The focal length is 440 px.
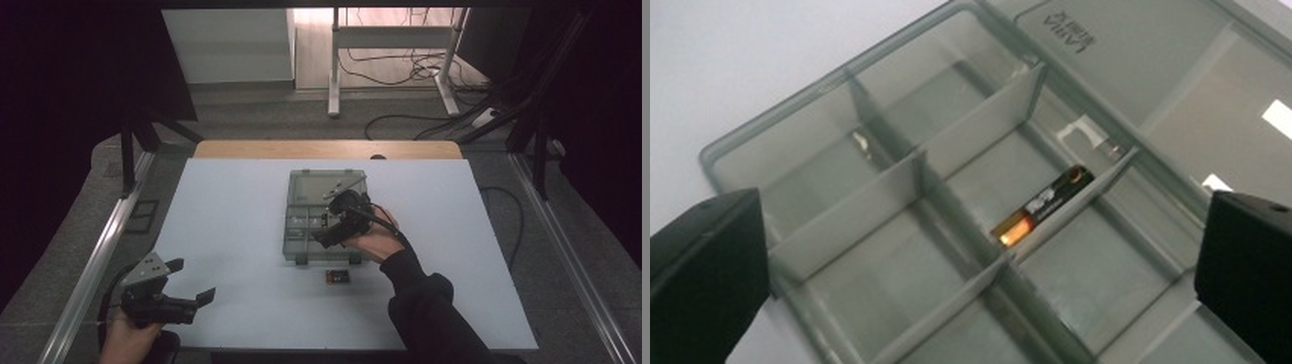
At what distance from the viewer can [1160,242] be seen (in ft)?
0.63

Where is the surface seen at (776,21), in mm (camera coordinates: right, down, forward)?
(-104, -86, 230)

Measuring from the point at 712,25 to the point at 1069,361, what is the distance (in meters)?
0.24

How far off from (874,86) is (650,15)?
134 mm

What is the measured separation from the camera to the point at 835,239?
16.6 centimetres

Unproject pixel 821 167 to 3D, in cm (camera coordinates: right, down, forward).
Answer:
(-6.8, -0.6, 19.7)

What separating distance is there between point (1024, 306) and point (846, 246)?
2.96 inches

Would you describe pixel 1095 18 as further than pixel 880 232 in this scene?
Yes

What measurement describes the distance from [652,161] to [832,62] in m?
0.10

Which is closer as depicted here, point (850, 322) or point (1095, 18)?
point (850, 322)

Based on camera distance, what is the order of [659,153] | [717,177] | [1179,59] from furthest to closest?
[1179,59] → [659,153] → [717,177]

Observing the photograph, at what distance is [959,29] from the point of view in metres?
0.23

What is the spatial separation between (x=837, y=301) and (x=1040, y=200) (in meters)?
0.09

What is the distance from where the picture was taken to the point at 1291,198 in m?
0.20

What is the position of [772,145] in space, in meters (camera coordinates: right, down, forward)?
(-0.082, -0.015, 0.176)

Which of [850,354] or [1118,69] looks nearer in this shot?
[850,354]

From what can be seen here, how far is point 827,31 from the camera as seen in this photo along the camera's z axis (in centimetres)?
22.9

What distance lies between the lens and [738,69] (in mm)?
217

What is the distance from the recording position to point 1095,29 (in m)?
0.23

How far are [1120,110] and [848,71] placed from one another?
0.420 feet

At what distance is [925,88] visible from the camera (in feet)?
0.71

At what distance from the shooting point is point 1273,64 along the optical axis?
0.23 meters

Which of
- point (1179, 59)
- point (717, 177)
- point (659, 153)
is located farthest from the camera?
point (1179, 59)
